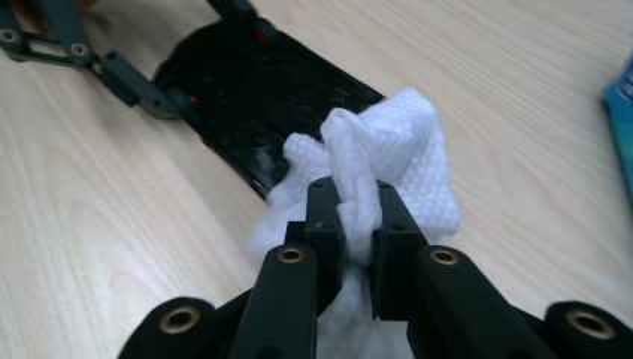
<question>What's the camera depth reading for pixel column 126, row 66, in metres? Just the number.</question>
<answer>0.148</answer>
<question>From the camera's point of view, which is nearer: pixel column 66, row 17 or the bunched white wipe near column 388, row 157?</question>
<answer>bunched white wipe near column 388, row 157</answer>
<question>Find the distance between the bunched white wipe near column 388, row 157 and pixel column 66, row 17. Answer in metres. Just the number.</question>
<answer>0.143</answer>
<question>How far away from the viewer does pixel column 487, row 117 sit, in metres? Just the number.</question>
<answer>0.192</answer>
<question>How much extra distance from the camera does pixel column 314, row 39 have compared with pixel column 347, row 120, in metres? Just the number.</question>
<answer>0.127</answer>
<question>how far away is pixel column 438, row 259 from the camera in this shot
Answer in metres. Just the number.</question>
<answer>0.067</answer>
